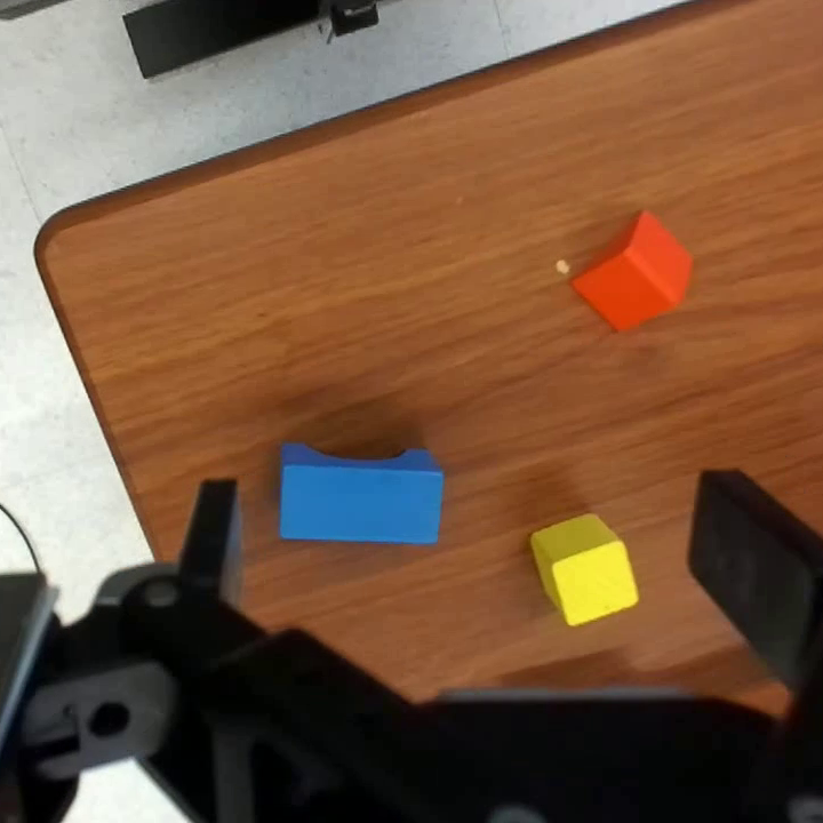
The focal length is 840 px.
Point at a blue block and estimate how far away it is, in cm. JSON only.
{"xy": [366, 501], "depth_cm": 31.4}
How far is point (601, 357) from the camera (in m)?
0.34
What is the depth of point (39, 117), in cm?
99.9
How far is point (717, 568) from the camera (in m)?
0.15
